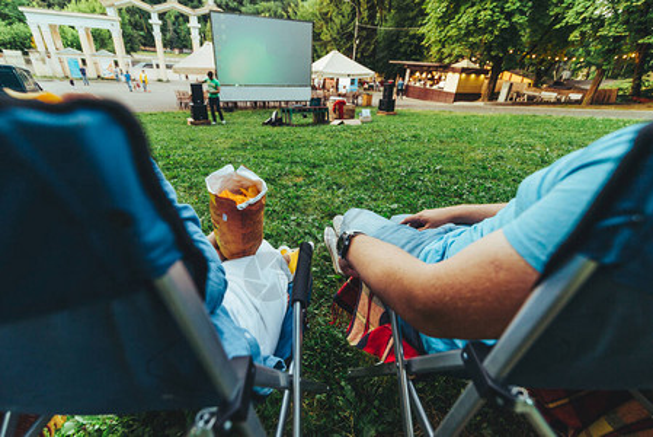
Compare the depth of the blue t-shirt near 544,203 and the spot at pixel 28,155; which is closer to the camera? The spot at pixel 28,155.
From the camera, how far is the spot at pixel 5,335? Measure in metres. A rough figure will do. 0.58 m.
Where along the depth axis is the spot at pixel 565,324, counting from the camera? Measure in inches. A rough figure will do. 22 in.
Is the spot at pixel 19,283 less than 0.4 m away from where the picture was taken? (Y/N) N.
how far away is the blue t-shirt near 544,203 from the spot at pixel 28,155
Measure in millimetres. 799 mm.
